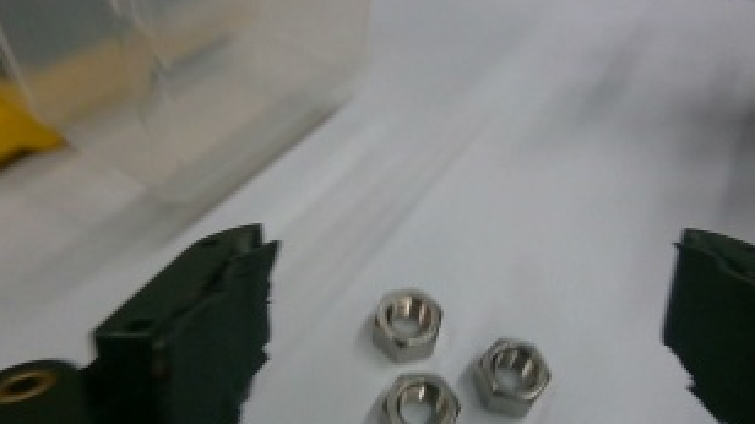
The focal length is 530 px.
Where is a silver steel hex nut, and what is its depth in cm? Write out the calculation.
Position in the image: (405, 324)
Edge pixels: (406, 290), (406, 361)
Apparent size = 361 - 290 = 71 px
Actual size ~ 2.3 cm
Depth = focal length * actual size / apparent size = 530 * 2.3 / 71 = 17.2 cm
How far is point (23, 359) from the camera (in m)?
0.161
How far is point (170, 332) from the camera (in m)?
0.067
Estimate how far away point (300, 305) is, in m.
0.186
